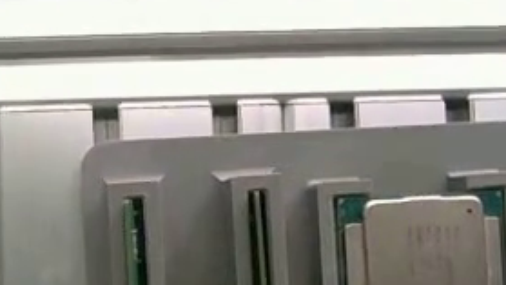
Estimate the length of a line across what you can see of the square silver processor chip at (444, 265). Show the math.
Physical size ≈ 3.8 cm
Endpoints: (367, 269), (487, 264)
Size in the image = sqrt((487 - 367)^2 + (269 - 264)^2) = 120 px
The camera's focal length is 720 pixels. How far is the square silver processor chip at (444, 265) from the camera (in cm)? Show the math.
Distance = focal length * physical size / size in the image = 720 * 3.8 / 120 = 22.8 cm
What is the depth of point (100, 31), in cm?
24.0
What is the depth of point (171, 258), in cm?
23.0
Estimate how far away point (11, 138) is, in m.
0.237
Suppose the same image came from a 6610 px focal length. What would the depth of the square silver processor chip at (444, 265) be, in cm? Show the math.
Distance = focal length * physical size / size in the image = 6610 * 3.8 / 120 = 209.3 cm
